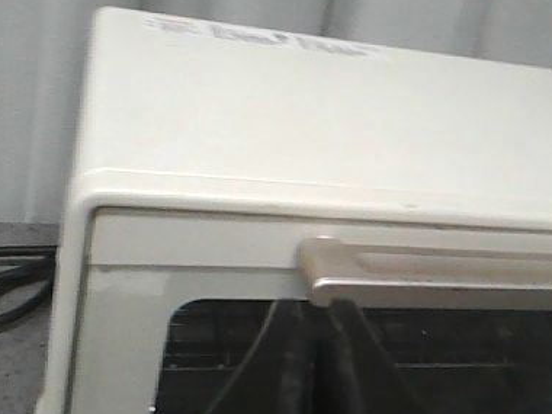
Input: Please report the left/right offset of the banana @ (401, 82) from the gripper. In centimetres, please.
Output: I can't answer that: there isn't a banana in the photo.
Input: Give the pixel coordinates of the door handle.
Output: (462, 273)
